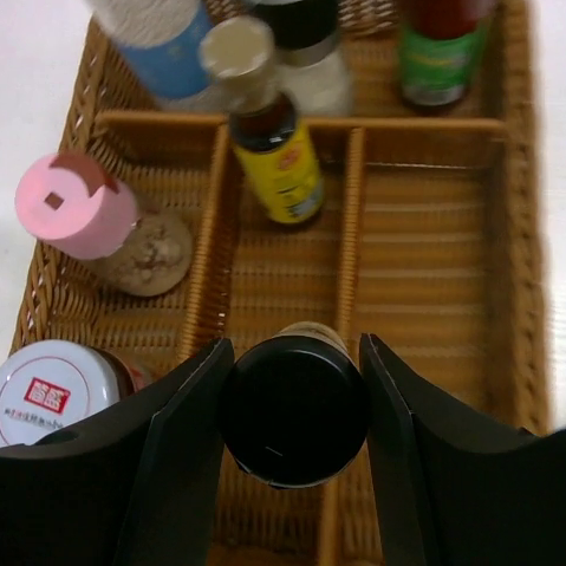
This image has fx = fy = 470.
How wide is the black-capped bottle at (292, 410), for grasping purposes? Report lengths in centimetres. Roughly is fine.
4 cm
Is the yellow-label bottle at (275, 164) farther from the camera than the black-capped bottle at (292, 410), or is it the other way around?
The yellow-label bottle
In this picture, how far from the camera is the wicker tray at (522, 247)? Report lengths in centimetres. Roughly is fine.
25 cm
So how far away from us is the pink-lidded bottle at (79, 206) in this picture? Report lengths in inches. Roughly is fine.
9 in
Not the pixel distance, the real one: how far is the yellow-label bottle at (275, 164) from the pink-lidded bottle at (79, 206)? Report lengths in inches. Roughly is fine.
4 in
